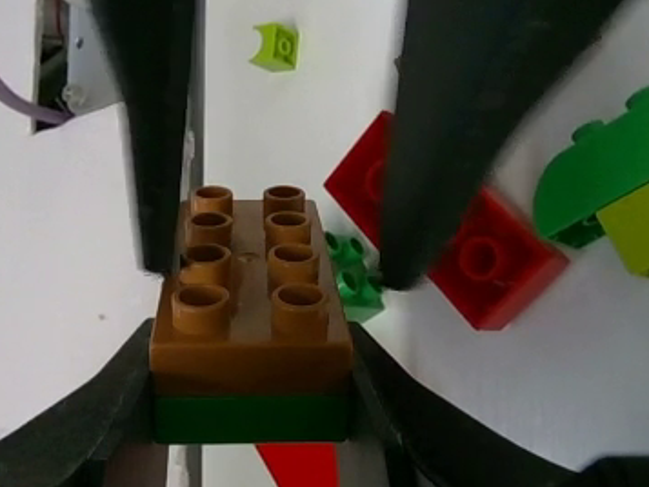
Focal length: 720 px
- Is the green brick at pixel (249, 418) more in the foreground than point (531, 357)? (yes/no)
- yes
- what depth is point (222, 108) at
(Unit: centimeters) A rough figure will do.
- 32 centimeters
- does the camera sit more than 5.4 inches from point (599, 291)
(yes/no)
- yes
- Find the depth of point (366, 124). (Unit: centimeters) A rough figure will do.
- 28 centimeters
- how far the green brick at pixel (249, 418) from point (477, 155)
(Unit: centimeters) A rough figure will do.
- 5 centimeters
